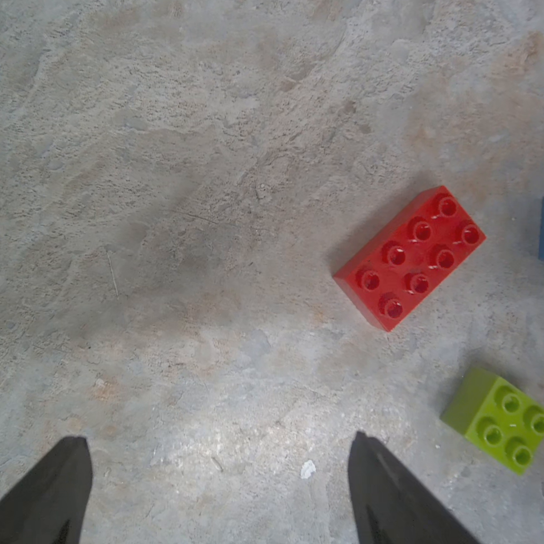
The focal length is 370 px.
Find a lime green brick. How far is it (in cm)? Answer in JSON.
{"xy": [498, 418], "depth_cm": 17.2}
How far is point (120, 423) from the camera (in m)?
0.184
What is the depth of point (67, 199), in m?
0.187
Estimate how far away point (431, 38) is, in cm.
19.2
